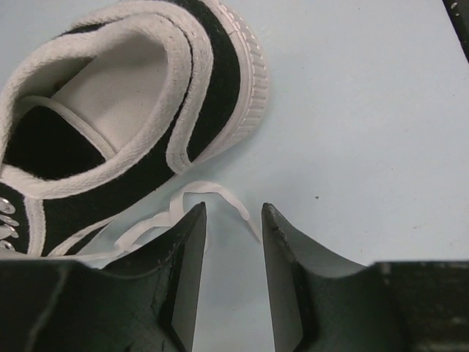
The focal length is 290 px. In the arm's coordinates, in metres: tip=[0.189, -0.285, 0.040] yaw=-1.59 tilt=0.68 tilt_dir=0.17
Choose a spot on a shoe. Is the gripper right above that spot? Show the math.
Shoe: at (152, 86)
Where the gripper would land: (241, 196)
Gap right in the picture ≈ -0.037 m
Gap up in the picture ≈ 0.063 m
Picture right, in the arm's axes = (cos(yaw), sin(yaw)) = (cos(-1.59), sin(-1.59)) = (-0.019, -1.000)
Picture up, in the arm's axes = (-sin(yaw), cos(yaw)) = (1.000, -0.019)
Move = gap right * picture right + gap up * picture up = -0.037 * (-0.019, -1.000) + 0.063 * (1.000, -0.019) = (0.064, 0.036) m
Goal = tip + move = (0.189, -0.285) + (0.064, 0.036) = (0.253, -0.249) m
Distance to move = sqrt(0.064^2 + 0.036^2) = 0.073 m
Lined up (within 0.02 m)? 0.073 >= 0.02, so no
